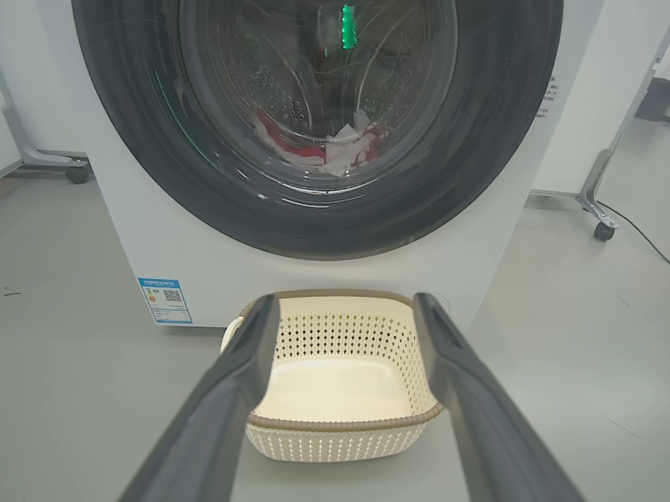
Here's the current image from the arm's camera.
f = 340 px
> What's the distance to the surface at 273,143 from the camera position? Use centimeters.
42.7 centimeters.
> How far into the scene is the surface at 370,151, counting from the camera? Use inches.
17.1 inches.
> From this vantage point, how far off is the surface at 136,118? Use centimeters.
35.4 centimeters.
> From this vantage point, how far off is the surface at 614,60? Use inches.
31.8 inches.
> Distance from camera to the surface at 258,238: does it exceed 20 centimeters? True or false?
True.
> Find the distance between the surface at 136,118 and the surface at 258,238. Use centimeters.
17.8 centimeters.
